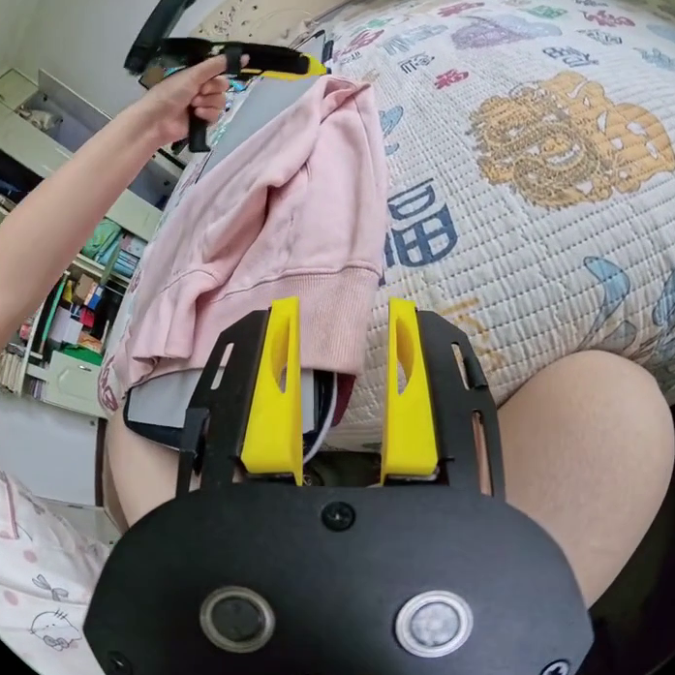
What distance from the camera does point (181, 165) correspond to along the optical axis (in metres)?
2.072

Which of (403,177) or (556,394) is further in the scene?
(403,177)

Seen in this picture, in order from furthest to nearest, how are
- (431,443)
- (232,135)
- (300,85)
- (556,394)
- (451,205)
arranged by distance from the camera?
(232,135) > (300,85) > (451,205) > (556,394) > (431,443)

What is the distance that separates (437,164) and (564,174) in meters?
0.128

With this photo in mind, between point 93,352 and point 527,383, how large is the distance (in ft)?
10.959

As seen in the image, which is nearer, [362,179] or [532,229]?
[532,229]

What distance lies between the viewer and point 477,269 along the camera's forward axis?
0.190 meters

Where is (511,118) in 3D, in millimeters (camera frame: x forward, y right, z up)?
(192, 188, 225)

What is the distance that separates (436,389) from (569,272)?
16.9 cm

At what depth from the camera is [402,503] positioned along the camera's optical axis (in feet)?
0.164

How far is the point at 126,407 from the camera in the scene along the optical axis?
0.489 meters

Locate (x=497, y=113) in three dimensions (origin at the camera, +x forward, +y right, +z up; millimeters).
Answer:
(203, 179, 240)

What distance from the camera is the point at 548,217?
0.162 meters

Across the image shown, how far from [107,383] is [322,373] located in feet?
2.701

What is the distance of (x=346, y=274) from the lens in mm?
231

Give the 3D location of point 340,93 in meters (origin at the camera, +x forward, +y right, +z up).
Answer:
(0.342, 0.005, 0.406)

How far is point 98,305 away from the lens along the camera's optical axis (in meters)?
2.110

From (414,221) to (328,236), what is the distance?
0.278 ft

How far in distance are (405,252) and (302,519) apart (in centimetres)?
22.4

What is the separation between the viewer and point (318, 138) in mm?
333

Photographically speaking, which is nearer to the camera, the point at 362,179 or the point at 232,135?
the point at 362,179

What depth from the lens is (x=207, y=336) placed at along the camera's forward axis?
12.56 inches

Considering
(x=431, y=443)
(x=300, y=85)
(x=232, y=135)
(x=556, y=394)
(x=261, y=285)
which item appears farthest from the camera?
(x=232, y=135)
